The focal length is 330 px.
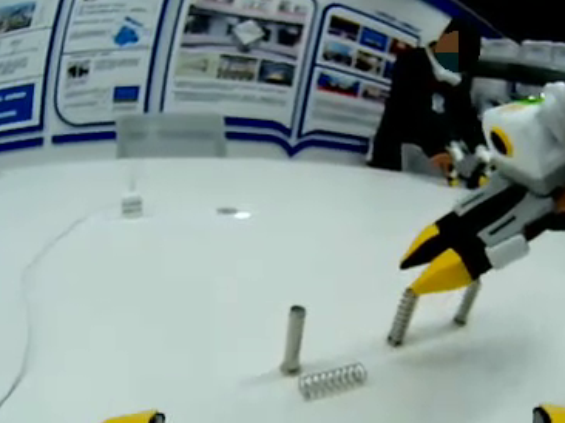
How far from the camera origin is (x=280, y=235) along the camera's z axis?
497 millimetres

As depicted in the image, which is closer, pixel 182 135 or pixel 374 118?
pixel 182 135

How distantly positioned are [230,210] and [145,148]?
0.639 m

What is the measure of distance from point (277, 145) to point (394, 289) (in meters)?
2.085

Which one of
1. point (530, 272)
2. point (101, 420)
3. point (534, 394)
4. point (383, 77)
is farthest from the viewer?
point (383, 77)

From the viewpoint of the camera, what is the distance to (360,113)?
2.513 meters

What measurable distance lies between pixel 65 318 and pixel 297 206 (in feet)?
1.577

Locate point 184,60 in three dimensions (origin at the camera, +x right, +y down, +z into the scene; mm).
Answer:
(-670, -988, 1923)

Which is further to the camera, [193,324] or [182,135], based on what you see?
[182,135]

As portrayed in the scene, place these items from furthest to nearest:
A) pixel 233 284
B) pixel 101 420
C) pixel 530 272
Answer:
pixel 530 272 → pixel 233 284 → pixel 101 420

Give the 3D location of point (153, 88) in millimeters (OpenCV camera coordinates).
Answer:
(-855, -806, 1912)

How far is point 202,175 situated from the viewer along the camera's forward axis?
0.838 metres

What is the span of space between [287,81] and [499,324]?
220.2cm

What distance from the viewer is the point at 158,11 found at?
172.9 centimetres

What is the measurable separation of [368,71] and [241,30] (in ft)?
3.449

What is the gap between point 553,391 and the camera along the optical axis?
195 mm

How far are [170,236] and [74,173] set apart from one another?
1.786 ft

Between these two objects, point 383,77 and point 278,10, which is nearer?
point 278,10

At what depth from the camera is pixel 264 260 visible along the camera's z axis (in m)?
0.412

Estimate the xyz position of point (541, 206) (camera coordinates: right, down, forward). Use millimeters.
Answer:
(183, -11, 182)

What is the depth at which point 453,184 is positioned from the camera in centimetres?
131.7

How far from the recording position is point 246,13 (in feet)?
6.364

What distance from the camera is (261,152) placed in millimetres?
2342
